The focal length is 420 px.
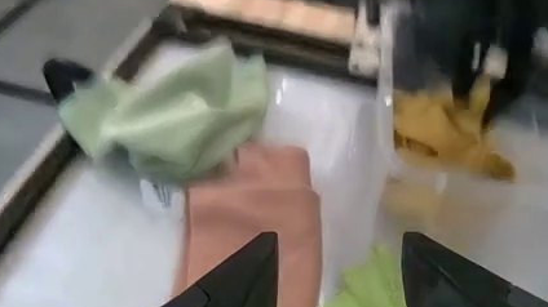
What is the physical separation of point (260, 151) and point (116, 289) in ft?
0.649

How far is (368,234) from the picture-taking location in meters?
0.448

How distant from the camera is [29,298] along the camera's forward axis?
391mm

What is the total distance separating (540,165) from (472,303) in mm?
355

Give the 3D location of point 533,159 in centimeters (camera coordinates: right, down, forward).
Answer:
(23.7, 0.5, 36.4)

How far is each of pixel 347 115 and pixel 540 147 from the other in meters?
0.250

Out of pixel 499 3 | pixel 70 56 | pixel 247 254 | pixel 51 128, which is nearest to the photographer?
pixel 247 254

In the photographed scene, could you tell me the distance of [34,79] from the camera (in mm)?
1898

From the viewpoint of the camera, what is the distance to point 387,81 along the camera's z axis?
0.408 metres

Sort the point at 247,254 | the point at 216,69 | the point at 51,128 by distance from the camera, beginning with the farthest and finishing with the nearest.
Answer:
the point at 51,128
the point at 216,69
the point at 247,254

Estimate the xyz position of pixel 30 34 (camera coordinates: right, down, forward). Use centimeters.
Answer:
(-114.4, -56.0, 209.7)

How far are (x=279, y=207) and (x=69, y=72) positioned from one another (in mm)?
321

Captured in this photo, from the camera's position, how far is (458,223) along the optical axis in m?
0.460

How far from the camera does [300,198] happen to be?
1.384 ft

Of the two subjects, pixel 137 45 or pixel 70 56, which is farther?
pixel 70 56

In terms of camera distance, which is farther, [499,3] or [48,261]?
[48,261]

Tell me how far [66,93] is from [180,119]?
8.28 inches

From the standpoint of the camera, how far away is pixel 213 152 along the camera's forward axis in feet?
1.488

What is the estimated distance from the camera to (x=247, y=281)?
0.074 m

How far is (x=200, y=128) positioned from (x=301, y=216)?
0.139 metres

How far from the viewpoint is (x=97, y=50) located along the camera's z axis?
6.710ft

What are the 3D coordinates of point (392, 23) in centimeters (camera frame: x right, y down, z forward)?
(14.1, -15.3, 49.6)
